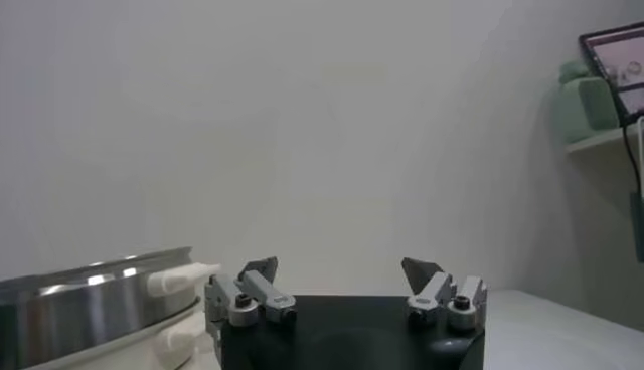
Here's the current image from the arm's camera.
Say whether the spot at (x=160, y=319) is located less than 0.21 meters from the camera that shot this. Return a boolean.

false

For this image, determine the depth of the spot at (x=176, y=240). I need it in m. Roughly is fine.

around 0.70 meters

In terms of distance to the camera, which is greater: the spot at (x=561, y=350) or the spot at (x=554, y=40)?

the spot at (x=554, y=40)

what depth is the spot at (x=171, y=115) at
I need it in m. Roughly is fine.

around 0.72 meters

Work out how far the spot at (x=560, y=28) is from the camera's viewpoint. I need it in m. Roughly is fine.

around 0.80 meters

Estimate depth: the spot at (x=174, y=217). I need it in m. Roughly is fine.

around 0.71 meters

Checking: how far is the spot at (x=561, y=350) from the spot at (x=560, y=28) (m)? Roughly is fine.

around 0.76 meters

how far is it the spot at (x=176, y=240) to the spot at (x=160, y=319)
I need it in m. Roughly is fine.

around 0.39 meters

